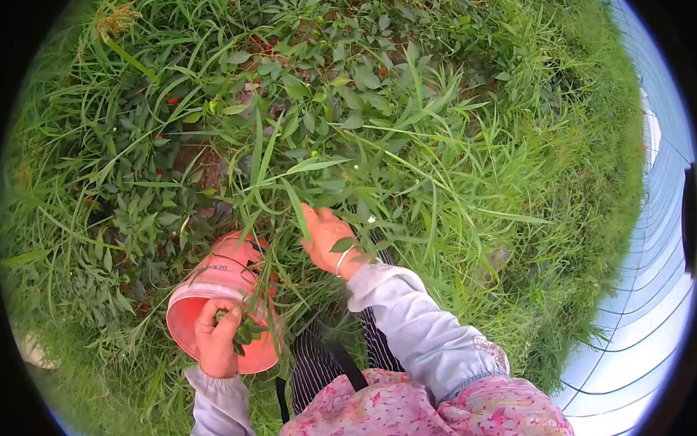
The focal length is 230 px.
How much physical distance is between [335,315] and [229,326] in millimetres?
707

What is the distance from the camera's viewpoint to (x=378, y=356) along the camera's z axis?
0.38m

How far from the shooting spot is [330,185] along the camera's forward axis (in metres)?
0.29

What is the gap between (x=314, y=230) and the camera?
0.35 metres

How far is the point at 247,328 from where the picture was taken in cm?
27.5

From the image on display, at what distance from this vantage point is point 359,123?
15.15 inches

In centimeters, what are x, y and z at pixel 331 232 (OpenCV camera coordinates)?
(-2.6, 2.2, 34.9)

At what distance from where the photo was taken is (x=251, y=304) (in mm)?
426

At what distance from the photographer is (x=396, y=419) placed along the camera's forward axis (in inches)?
6.81

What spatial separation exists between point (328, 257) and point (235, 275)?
0.29m

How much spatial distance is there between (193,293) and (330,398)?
35.5 centimetres

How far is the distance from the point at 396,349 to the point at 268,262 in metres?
0.35

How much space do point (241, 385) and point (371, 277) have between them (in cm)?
25.2

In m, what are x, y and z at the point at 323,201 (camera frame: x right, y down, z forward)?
(-0.044, -0.029, 0.406)

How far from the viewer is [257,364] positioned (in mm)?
504

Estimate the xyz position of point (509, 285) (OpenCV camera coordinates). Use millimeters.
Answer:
(877, 363, 998)

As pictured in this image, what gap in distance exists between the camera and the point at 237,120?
1.308 feet
